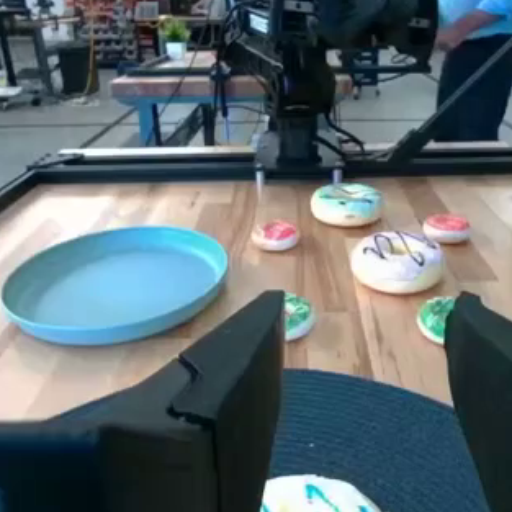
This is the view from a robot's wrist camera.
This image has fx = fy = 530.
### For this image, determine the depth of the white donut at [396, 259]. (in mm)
464 millimetres

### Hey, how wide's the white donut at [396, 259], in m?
0.080 metres

